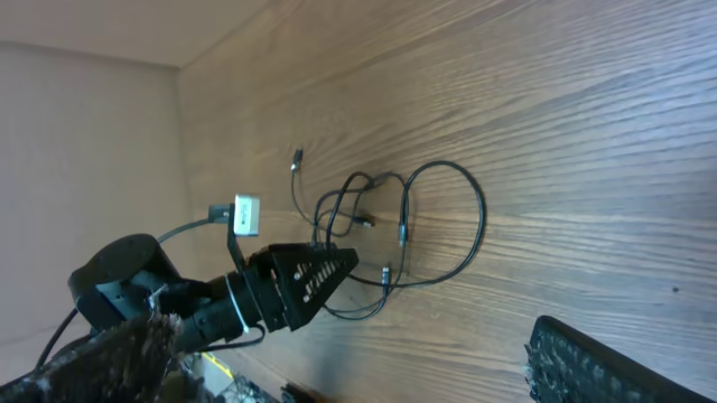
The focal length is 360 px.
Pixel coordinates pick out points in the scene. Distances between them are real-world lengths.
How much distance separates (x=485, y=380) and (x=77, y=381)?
1.496 feet

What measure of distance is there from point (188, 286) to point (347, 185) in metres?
0.288

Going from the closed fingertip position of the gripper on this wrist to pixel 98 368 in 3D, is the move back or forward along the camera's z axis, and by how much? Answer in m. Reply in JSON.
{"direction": "back", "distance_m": 0.028}

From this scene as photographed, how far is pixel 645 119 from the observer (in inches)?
11.55

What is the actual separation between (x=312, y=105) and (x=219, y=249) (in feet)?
1.728

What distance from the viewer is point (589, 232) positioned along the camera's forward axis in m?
0.332

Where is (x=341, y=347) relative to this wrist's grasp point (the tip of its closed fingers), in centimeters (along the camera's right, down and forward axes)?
(-2.4, 21.9, 52.8)

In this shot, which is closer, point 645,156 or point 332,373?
point 645,156

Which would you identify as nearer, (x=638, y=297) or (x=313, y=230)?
(x=638, y=297)

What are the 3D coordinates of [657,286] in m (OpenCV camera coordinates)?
(0.252, 0.072, 0.301)

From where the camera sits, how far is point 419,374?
501 millimetres

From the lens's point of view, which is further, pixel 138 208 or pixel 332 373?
pixel 138 208

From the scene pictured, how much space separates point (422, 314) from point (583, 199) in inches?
9.70

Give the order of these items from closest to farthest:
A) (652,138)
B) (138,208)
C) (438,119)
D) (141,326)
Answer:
(141,326) < (652,138) < (438,119) < (138,208)

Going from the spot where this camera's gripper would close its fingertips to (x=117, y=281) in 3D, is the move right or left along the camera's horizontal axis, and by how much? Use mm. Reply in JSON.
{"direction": "left", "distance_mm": 181}

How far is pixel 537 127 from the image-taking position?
1.161 feet

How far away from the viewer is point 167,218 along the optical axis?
0.974 m

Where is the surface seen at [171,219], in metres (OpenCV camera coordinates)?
(-0.499, 0.055, 0.985)

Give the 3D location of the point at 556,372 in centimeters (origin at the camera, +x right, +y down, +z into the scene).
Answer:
(4.7, 4.0, 8.4)

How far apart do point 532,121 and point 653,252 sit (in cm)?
15.3

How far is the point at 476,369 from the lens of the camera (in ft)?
1.428

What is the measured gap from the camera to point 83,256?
839 mm

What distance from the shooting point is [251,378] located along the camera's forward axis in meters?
0.903

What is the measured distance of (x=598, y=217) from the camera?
32.5 cm

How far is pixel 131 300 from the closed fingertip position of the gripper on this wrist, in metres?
0.263

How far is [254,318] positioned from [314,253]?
85 millimetres

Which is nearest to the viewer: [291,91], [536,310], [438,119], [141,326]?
[141,326]
